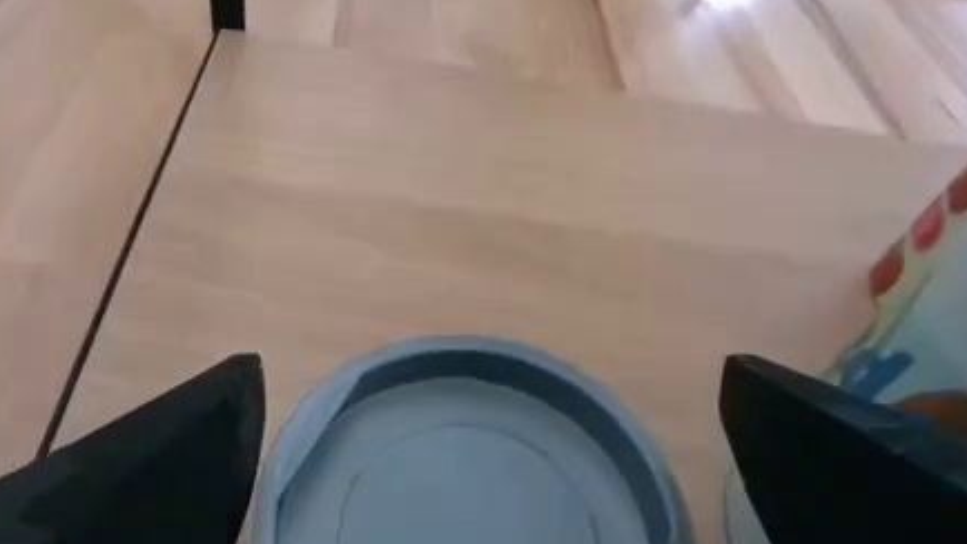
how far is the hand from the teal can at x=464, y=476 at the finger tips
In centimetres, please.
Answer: 1.8 cm.
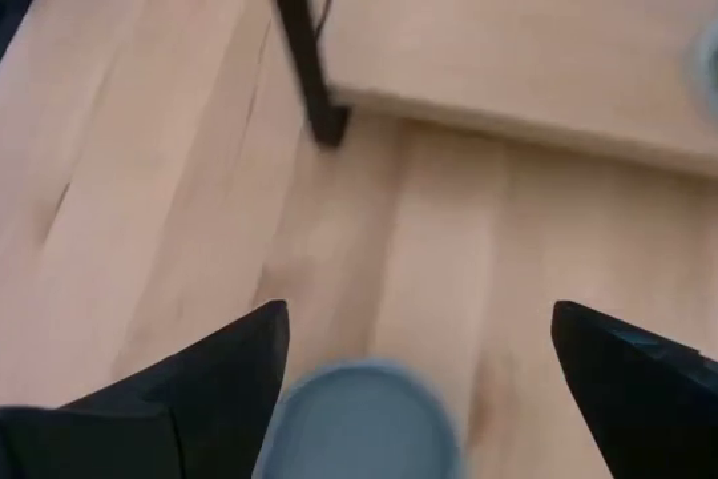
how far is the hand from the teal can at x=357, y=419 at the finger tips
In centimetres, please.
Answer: 4.9 cm.
